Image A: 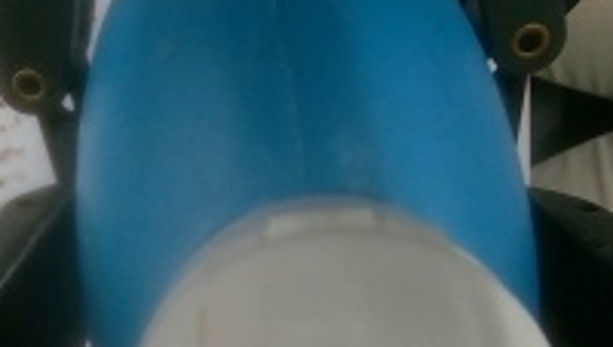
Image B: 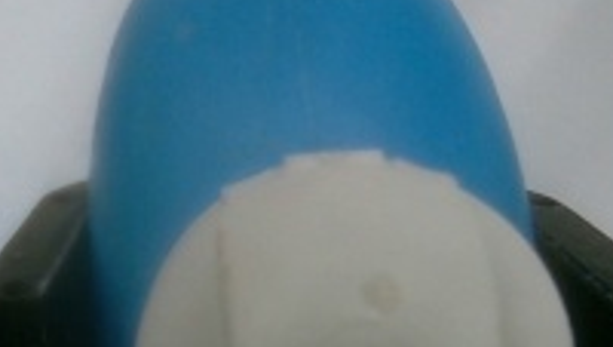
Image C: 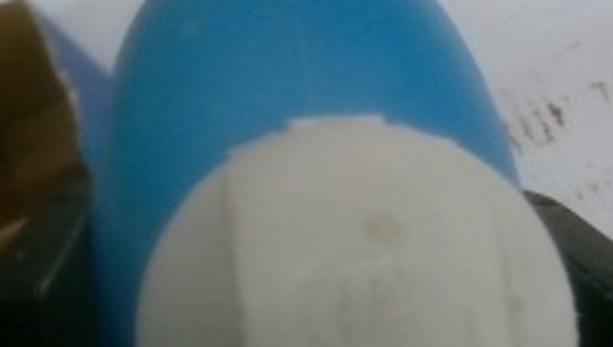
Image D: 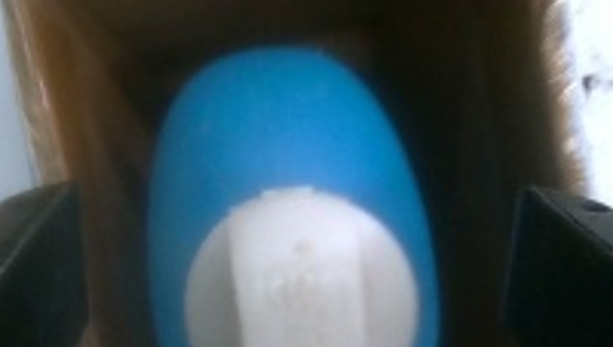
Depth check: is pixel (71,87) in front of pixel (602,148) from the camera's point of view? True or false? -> True
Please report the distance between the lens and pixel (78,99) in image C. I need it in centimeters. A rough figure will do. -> About 30 cm
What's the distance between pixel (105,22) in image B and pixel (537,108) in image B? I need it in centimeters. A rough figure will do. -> About 24 cm
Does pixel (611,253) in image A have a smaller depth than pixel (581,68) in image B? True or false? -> True
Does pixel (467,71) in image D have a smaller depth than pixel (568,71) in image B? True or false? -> True
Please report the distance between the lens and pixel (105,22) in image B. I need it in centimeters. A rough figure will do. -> About 36 cm
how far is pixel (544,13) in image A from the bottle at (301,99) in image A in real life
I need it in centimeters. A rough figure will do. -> About 3 cm
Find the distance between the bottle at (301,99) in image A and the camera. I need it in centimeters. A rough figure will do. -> About 7 cm
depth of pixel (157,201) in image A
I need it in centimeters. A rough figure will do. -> About 7 cm
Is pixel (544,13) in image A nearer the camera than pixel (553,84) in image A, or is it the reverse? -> Pixel (544,13) in image A
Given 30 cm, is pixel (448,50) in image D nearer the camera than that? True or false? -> True
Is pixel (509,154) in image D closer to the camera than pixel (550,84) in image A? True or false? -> True
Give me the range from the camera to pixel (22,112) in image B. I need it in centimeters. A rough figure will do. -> About 36 cm
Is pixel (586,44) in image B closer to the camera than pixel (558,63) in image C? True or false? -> True
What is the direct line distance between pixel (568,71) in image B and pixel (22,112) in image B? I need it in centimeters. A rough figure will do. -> About 30 cm
